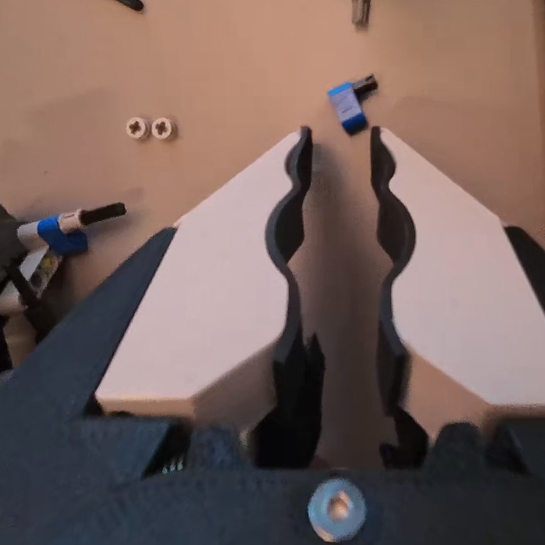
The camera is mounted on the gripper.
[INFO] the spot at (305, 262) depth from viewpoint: 0.160 m.
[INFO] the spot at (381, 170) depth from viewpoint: 0.115 m.
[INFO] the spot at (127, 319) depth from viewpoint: 0.082 m.
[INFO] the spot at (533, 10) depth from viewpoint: 0.125 m.
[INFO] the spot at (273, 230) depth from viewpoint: 0.096 m.
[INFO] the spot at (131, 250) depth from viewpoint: 0.179 m.
